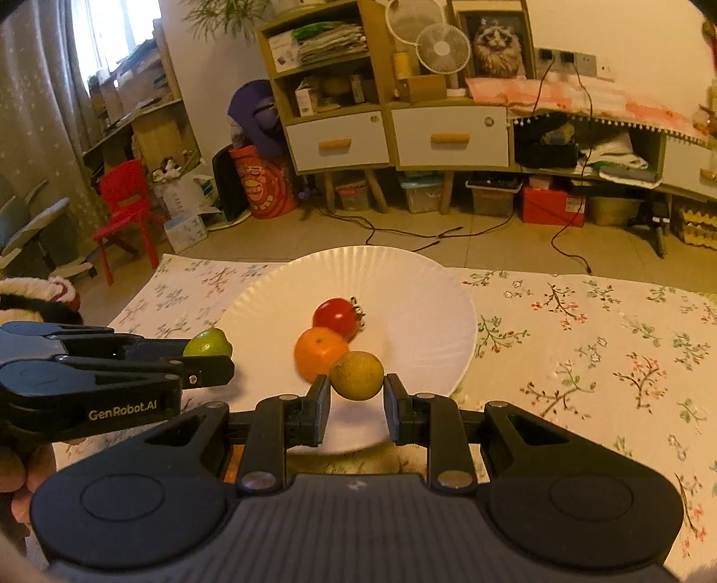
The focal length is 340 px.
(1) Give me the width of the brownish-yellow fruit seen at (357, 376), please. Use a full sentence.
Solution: The span of the brownish-yellow fruit seen at (357, 376) from edge to edge is 0.9 in.
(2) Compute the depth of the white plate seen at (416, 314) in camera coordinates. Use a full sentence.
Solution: The range from the camera to the white plate seen at (416, 314) is 10.5 in.
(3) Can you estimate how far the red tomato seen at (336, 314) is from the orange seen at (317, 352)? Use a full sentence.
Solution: From the orange seen at (317, 352) to the red tomato seen at (336, 314) it is 1.7 in.
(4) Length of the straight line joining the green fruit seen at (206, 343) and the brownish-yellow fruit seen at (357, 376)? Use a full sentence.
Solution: A string stretched from the green fruit seen at (206, 343) to the brownish-yellow fruit seen at (357, 376) would measure 4.2 in.
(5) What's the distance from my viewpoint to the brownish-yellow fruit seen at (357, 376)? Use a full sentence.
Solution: The camera's distance to the brownish-yellow fruit seen at (357, 376) comes out to 5.7 in.
